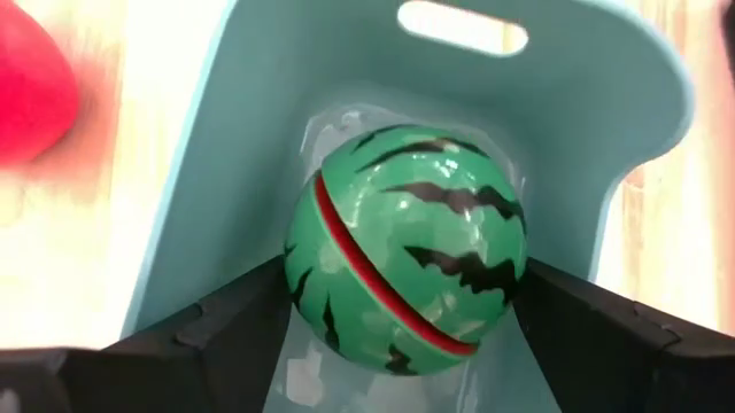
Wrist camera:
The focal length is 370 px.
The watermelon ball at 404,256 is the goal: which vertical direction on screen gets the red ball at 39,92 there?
down
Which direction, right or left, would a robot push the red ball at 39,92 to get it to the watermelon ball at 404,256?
right
